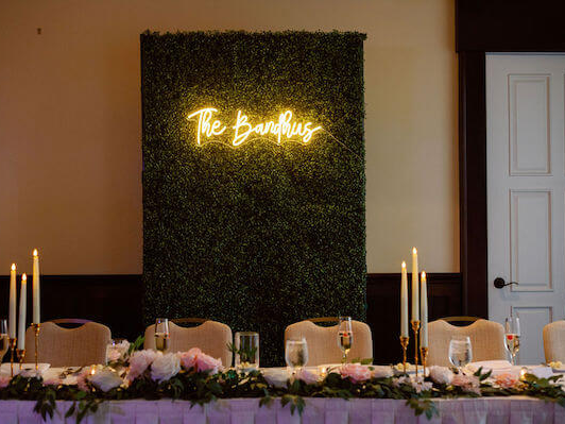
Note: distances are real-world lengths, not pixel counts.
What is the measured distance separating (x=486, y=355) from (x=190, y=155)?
262cm

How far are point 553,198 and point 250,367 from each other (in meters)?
3.88

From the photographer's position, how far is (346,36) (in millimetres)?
4735

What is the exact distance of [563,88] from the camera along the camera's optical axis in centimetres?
534

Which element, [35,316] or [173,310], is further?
[173,310]

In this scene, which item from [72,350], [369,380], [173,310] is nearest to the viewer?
[369,380]

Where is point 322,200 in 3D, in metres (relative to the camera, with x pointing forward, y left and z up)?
(4.71, -0.32, 0.09)

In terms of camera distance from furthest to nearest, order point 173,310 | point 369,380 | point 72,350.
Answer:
1. point 173,310
2. point 72,350
3. point 369,380

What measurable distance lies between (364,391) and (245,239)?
2.49m

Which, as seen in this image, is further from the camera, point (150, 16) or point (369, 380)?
point (150, 16)

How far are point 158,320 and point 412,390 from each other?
1194 mm

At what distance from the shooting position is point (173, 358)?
2274 millimetres

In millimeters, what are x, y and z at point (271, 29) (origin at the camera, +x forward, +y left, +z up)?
(5281, 100, 1639)

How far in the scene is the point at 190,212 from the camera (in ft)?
15.3

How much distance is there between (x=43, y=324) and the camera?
3581 millimetres

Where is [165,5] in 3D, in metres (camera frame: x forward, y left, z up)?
(5.28, 1.05, 1.85)

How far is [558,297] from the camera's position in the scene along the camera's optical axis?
528cm

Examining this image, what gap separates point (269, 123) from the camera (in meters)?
4.71

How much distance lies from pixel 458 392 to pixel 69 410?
1.49m

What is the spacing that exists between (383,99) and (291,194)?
139 centimetres

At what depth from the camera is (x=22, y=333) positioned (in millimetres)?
2408

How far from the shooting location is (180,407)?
7.27 feet

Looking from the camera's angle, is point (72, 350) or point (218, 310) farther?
point (218, 310)
